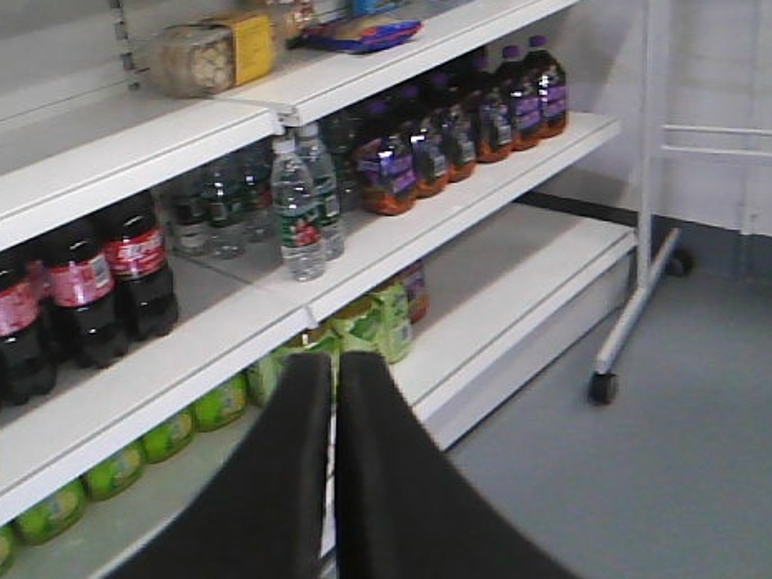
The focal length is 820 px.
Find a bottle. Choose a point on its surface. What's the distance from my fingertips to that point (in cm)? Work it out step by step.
Where the fingertips would meet: at (333, 413), depth ≈ 12.0 cm
Bottle: at (293, 183), depth ≈ 108.4 cm
Ahead = object depth − fingertip depth = 108.4 − 12.0 = 96.4 cm
Right of the fingertips ≈ -5.1 cm
Down from the fingertips ≈ -6.1 cm
Straight-line distance = √(ahead² + right² + down²) = √(96.4² + (-5.1)² + (-6.1)²) = 96.7 cm
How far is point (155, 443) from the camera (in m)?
1.153
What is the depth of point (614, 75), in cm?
172.9
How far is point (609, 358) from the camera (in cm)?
151.3
